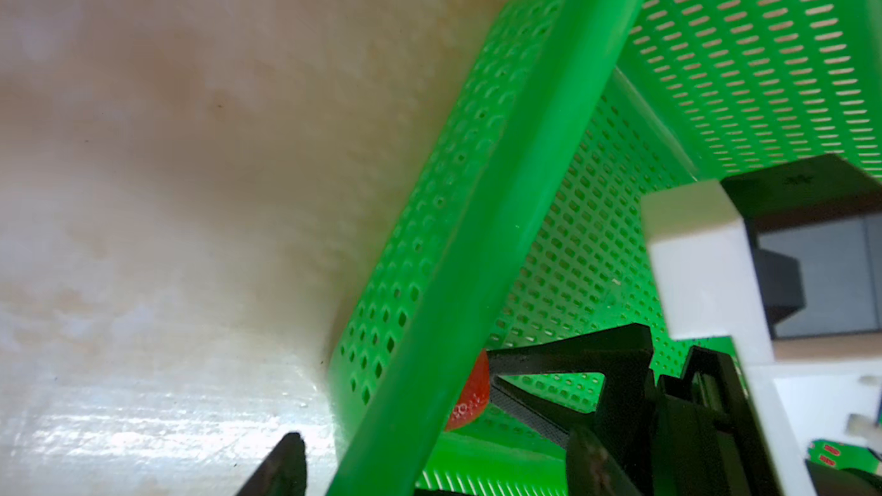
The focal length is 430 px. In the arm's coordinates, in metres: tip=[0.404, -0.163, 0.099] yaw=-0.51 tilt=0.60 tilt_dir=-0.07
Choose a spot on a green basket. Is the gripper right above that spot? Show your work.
Green basket: pixel (714, 45)
Going straight down, the gripper lands at: (318, 305)
Error right in the picture ≈ 0.161 m
Error up in the picture ≈ 0.093 m
Picture right, in the arm's axes = (cos(yaw), sin(yaw)) = (cos(-0.51), sin(-0.51)) = (0.873, -0.488)
Picture up, in the arm's axes = (-sin(yaw), cos(yaw)) = (0.488, 0.873)
Move = error right · picture right + error up · picture up = 0.161 · (0.873, -0.488) + 0.093 · (0.488, 0.873) = (0.186, 0.003) m
Goal = tip + move = (0.404, -0.163) + (0.186, 0.003) = (0.590, -0.160) m
Distance to move = √(0.186² + 0.003²) = 0.186 m
Lined up (within 0.02 m)? 0.186 ≥ 0.02, so no
